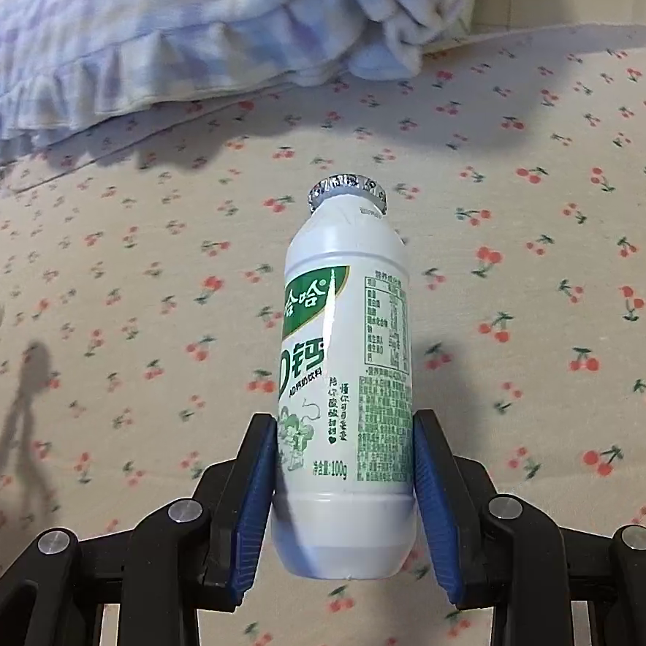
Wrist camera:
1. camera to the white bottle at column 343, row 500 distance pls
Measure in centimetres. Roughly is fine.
9 centimetres
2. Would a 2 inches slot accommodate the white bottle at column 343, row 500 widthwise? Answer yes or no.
Yes
